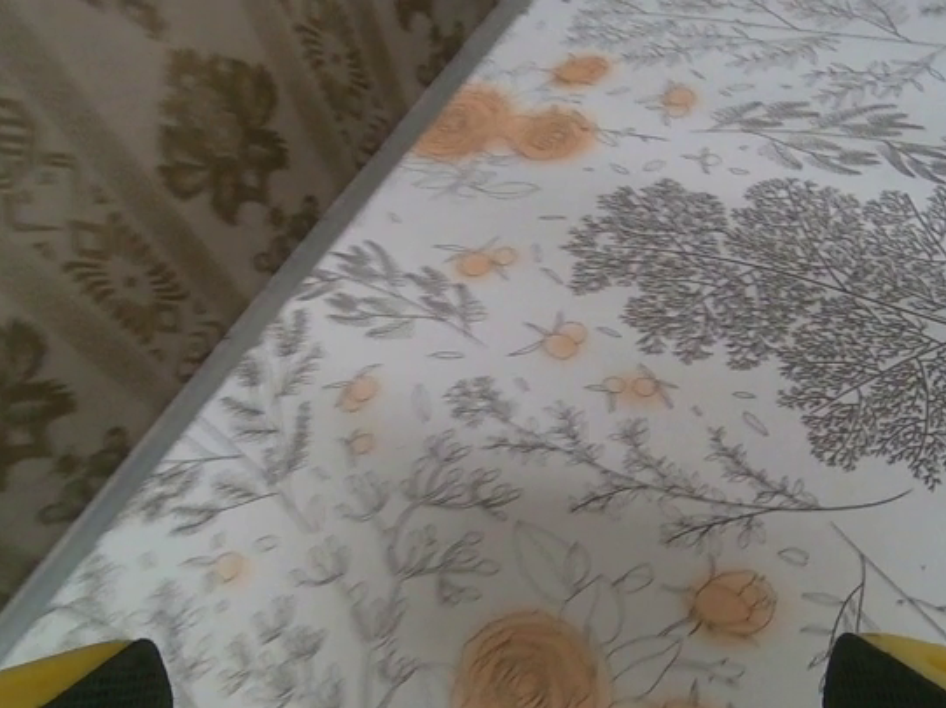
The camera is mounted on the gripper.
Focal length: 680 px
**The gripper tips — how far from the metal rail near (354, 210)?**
22.7 centimeters

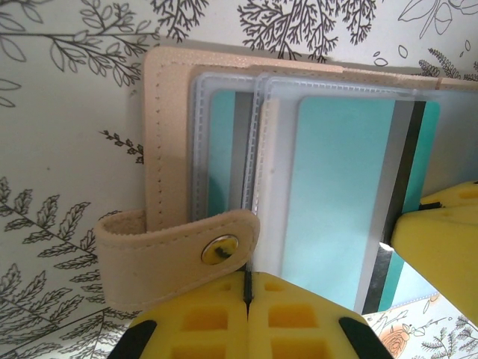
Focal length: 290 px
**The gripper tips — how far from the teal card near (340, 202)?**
4.2 centimeters

